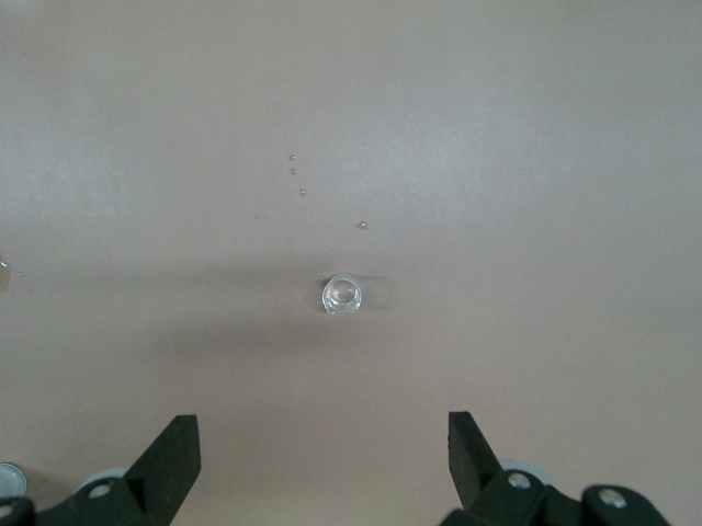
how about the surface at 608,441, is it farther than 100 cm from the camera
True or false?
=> false
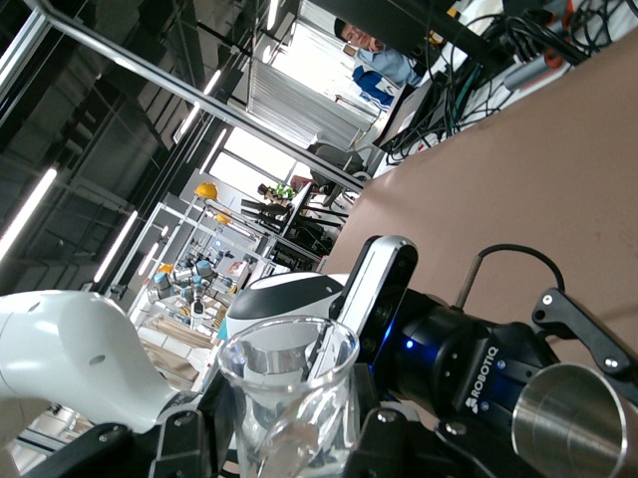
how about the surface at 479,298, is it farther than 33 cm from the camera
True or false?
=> true
